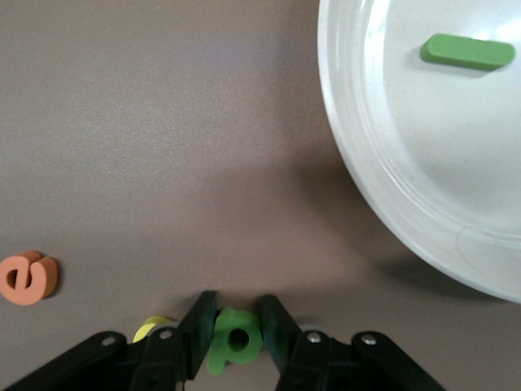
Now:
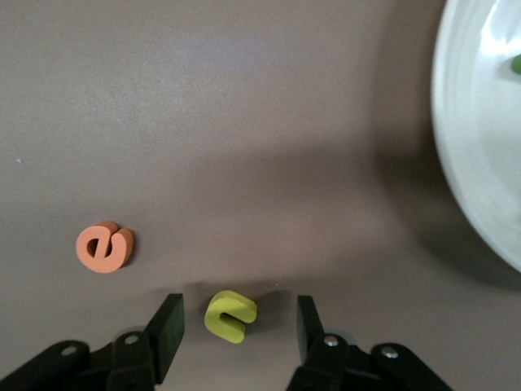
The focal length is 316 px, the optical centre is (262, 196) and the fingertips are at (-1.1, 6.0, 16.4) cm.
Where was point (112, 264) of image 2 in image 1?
[33, 295]
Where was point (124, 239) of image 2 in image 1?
[44, 268]
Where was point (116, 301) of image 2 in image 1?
[45, 334]
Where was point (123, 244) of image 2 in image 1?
[43, 274]
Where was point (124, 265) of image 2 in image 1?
[48, 295]
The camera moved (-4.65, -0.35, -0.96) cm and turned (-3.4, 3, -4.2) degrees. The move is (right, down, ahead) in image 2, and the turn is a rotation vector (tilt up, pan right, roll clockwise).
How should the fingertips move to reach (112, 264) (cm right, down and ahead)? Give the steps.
Same point in image 1: (33, 295)
Lens distortion: small
Corrected for the turn = (33, 295) rotated by (3.4, -3, 4.2) degrees = (4, 260)
Parallax in x = 4 - 112 = -108 px
Pixels from centre = 4 - 262 = -258 px
Depth = (focal length * move right - pixels from centre * move ahead) / parallax = (316 * (-4.65) - (-258) * (-0.96)) / (-108) = (-1469.4 - 247.68) / (-108) = -1717.08 / (-108) = 15.9 cm
Right of the camera = (x - centre x) * depth / focal length = (112 - 262) * 15.9 / 316 = -7.5 cm
Down from the camera = (y - centre y) * depth / focal length = (264 - 196) * 15.9 / 316 = 3.4 cm
From the fingertips = (right, down, depth) - fingertips = (-7.5, 3.4, 15.9) - (-1.1, 6.0, 16.4) = (-6.4, -2.6, -0.5) cm
If I closed now, would that point be between the fingertips? no
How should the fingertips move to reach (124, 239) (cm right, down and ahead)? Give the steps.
Same point in image 1: (44, 268)
Lens distortion: small
Corrected for the turn = (44, 268) rotated by (3.4, -3, 4.2) degrees = (17, 234)
Parallax in x = 17 - 124 = -107 px
Pixels from centre = 17 - 262 = -245 px
Depth = (focal length * move right - pixels from centre * move ahead) / parallax = (316 * (-4.65) - (-245) * (-0.96)) / (-107) = (-1469.4 - 235.2) / (-107) = -1704.6 / (-107) = 15.9 cm
Right of the camera = (x - centre x) * depth / focal length = (124 - 262) * 15.9 / 316 = -6.9 cm
Down from the camera = (y - centre y) * depth / focal length = (239 - 196) * 15.9 / 316 = 2.2 cm
From the fingertips = (right, down, depth) - fingertips = (-6.9, 2.2, 15.9) - (-1.1, 6.0, 16.4) = (-5.8, -3.8, -0.5) cm
If I closed now, would that point be between the fingertips? no
